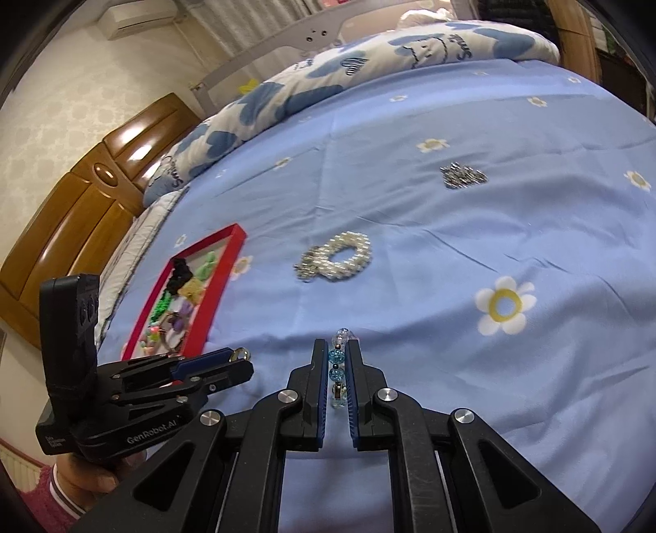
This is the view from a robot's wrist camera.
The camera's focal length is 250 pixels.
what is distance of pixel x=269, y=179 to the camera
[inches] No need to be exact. Looking through the camera, pixel x=269, y=179 is about 19 in away.
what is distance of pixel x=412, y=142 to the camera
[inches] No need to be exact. Looking through the camera, pixel x=412, y=142 is about 14 in away.
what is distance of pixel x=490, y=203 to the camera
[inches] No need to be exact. Looking through the camera, pixel x=490, y=203 is about 8 in away.
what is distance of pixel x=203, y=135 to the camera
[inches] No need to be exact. Looking through the camera, pixel x=203, y=135 is about 33 in away.
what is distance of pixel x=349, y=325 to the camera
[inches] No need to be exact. Looking through the camera, pixel x=349, y=325 is about 8 in away.
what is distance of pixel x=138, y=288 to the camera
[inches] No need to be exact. Looking through the camera, pixel x=138, y=288 is about 21 in away.
